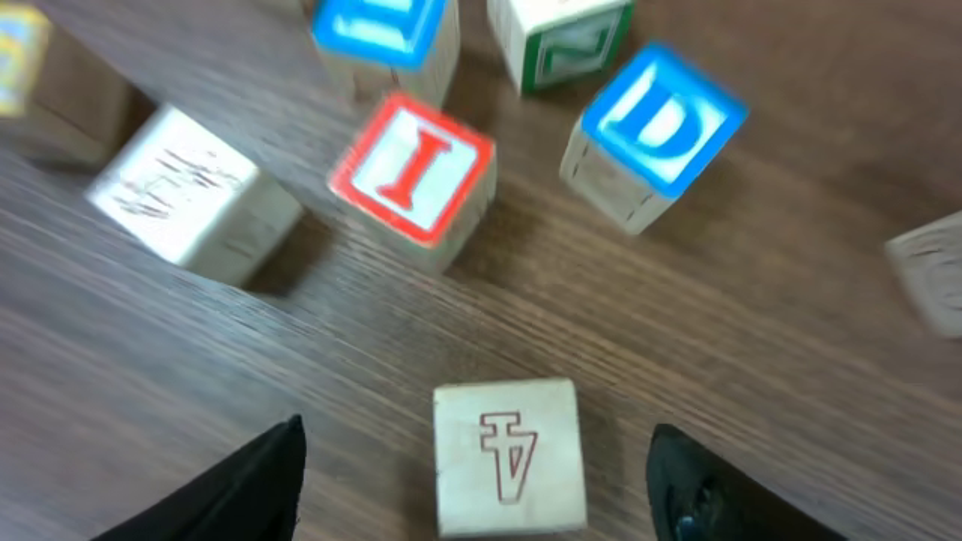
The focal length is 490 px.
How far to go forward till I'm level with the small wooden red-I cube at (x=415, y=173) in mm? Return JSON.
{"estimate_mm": 41}

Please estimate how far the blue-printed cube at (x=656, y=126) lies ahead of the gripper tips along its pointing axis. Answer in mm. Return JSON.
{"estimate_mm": 46}

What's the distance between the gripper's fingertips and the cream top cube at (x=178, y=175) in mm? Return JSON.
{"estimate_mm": 95}

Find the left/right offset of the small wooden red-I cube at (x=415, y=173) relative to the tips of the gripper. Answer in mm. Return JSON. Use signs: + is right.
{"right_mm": -14}

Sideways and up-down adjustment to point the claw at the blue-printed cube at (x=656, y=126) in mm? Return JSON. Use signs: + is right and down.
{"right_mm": 42, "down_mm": -54}

